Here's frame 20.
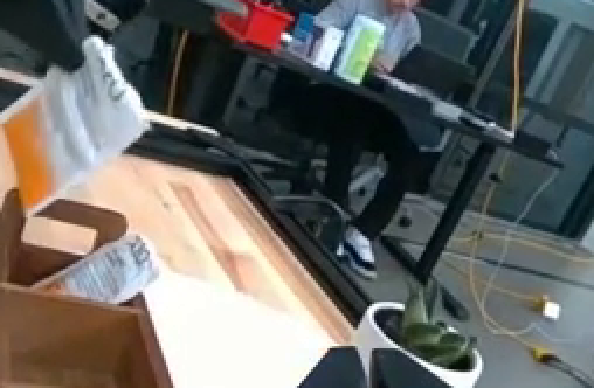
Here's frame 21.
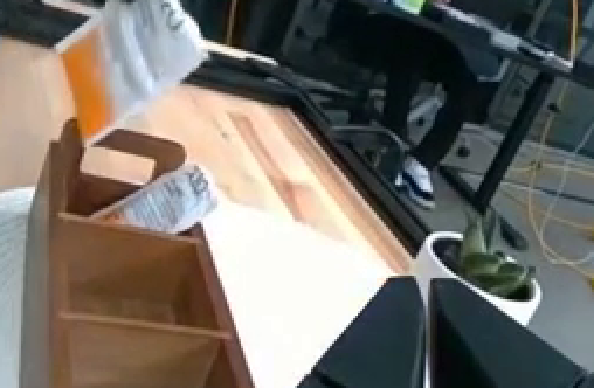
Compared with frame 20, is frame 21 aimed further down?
Yes
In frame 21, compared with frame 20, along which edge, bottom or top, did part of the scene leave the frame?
Top
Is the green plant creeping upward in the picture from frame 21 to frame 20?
No
